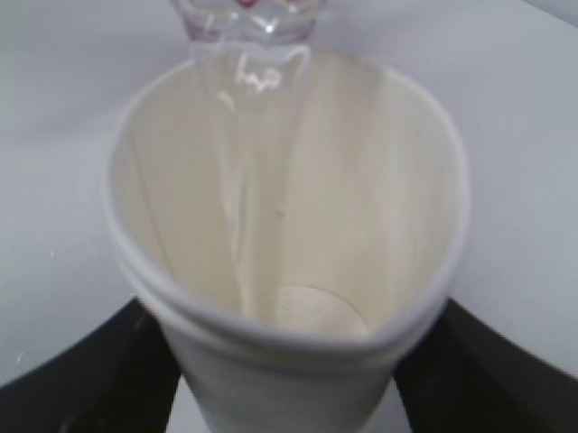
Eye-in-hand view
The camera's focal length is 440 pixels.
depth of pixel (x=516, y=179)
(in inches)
9.0 in

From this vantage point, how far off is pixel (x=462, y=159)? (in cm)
22.7 cm

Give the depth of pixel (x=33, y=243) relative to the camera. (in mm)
192 mm

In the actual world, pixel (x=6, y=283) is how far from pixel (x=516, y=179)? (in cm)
23.9 cm

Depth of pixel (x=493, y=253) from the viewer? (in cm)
19.8 cm

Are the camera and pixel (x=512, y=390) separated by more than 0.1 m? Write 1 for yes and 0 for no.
0

